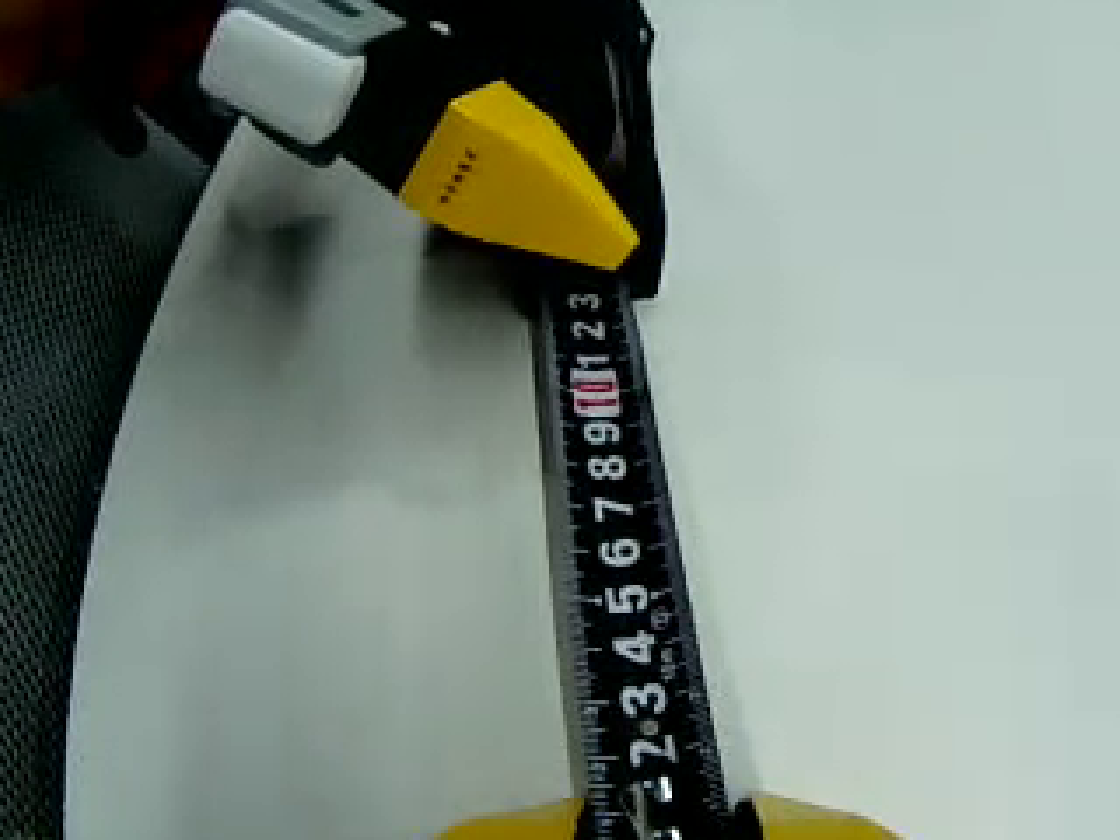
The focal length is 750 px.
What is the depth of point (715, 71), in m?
0.253
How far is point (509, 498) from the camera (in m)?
0.163
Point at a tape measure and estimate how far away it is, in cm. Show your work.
Location: (628, 635)
Endpoints: (554, 585), (681, 561)
Span in the image = sqrt((681 - 554)^2 + (585 - 561)^2) = 129 px
True span: about 2.5 cm
Depth = focal length * true span / span in the image = 750 * 2.5 / 129 = 14.5 cm
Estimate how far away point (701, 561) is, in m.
0.151
